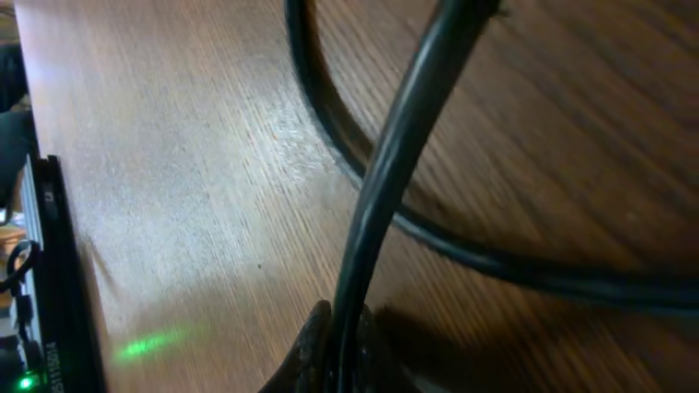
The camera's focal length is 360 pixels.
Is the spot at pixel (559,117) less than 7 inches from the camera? yep
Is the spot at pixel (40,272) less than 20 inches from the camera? yep
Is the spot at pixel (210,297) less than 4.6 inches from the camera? nope
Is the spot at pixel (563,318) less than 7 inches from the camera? yep
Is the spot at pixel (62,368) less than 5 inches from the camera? nope
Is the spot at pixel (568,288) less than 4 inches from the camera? yep
